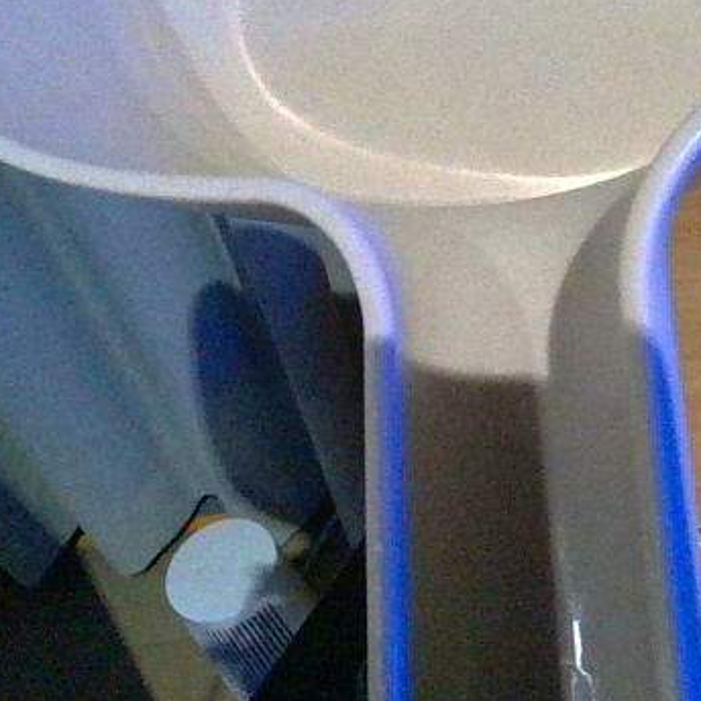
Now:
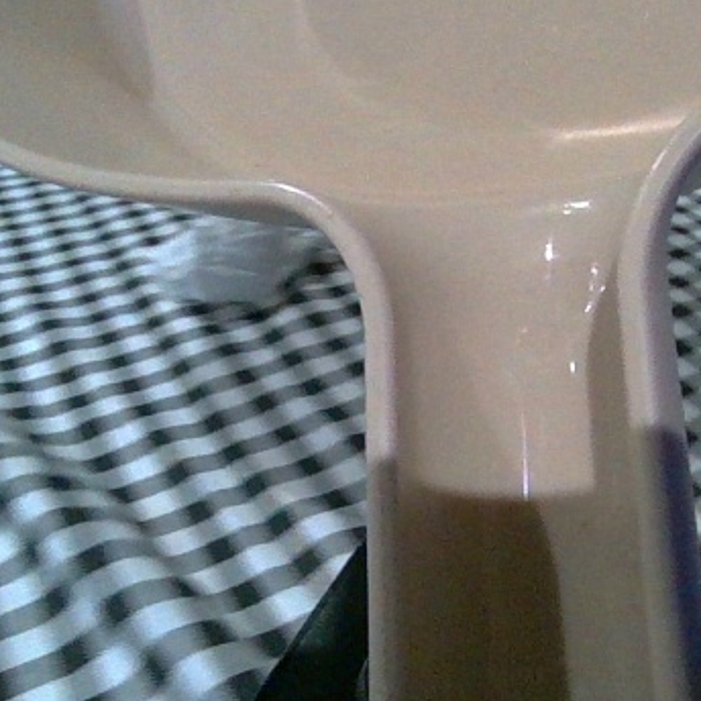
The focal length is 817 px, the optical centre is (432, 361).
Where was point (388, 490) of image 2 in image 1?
moved
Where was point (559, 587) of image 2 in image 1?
moved
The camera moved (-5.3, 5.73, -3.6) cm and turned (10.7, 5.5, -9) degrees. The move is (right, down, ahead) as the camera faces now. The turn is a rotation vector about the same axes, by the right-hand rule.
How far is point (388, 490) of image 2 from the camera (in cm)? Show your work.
Match in image 1: it moved, so can't triangulate
Estimated depth ≈ 7.9 cm
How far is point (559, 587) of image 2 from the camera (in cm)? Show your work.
Match in image 1: it moved, so can't triangulate
Estimated depth ≈ 8.4 cm
